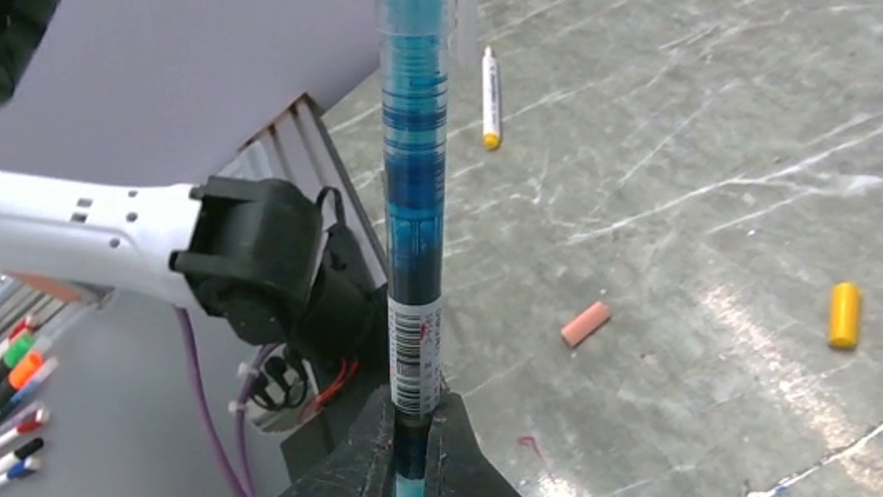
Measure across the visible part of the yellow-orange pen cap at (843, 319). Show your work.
True span ≈ 3.4 cm
Endpoints: (841, 349), (846, 282)
Span in pixels = √((846 - 841)² + (349 - 282)²) = 67 px
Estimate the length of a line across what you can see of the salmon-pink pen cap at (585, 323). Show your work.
True span ≈ 3.3 cm
Endpoints: (564, 341), (607, 307)
Span in pixels = √((607 - 564)² + (341 - 307)²) = 55 px
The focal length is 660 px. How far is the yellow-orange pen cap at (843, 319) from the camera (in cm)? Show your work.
Depth = focal length × true span / span in pixels = 660 × 3.4 / 67 = 33.5 cm
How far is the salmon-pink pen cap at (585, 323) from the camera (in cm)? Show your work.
Depth = focal length × true span / span in pixels = 660 × 3.3 / 55 = 39.6 cm
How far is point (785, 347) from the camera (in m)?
0.338
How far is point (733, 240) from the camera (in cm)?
37.6
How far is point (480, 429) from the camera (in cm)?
41.0
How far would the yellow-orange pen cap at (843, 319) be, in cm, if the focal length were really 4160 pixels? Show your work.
Depth = focal length × true span / span in pixels = 4160 × 3.4 / 67 = 211.1 cm
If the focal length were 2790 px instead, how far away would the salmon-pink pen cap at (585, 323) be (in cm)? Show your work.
Depth = focal length × true span / span in pixels = 2790 × 3.3 / 55 = 167.4 cm
